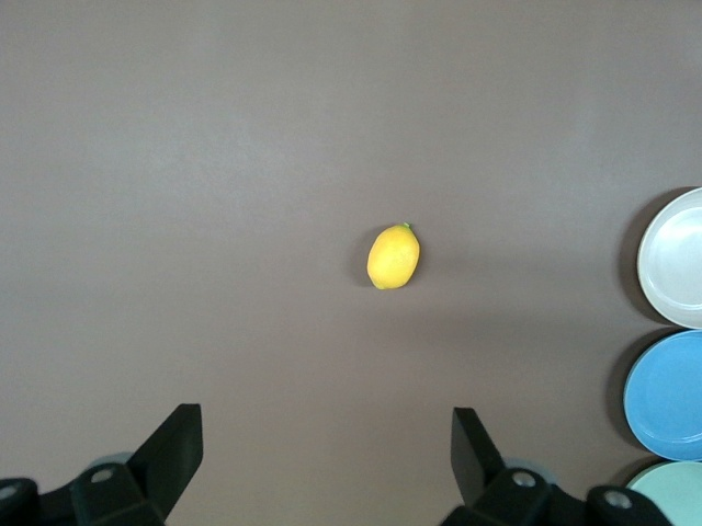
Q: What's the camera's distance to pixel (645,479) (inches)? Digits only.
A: 24.6
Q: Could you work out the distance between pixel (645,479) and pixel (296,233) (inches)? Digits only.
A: 24.7
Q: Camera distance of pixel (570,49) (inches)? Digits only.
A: 22.1
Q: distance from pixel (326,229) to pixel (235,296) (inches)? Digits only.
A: 6.4
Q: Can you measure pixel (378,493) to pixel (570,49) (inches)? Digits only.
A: 27.2
